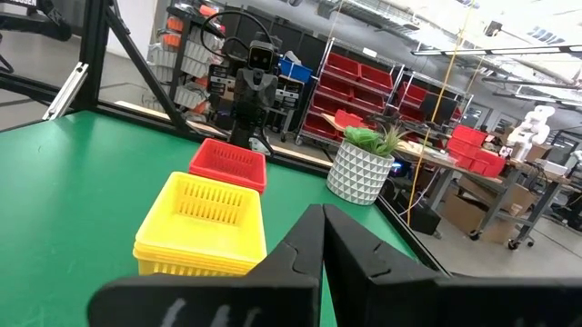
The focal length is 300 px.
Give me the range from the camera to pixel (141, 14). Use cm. Roughly 363.0cm
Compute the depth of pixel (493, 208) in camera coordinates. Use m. Roughly 2.949m
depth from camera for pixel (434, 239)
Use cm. Roughly 272.5cm
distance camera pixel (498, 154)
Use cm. Roughly 272.2cm
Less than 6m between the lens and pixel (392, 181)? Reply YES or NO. YES
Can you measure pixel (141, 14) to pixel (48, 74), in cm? Roughly 132.4cm
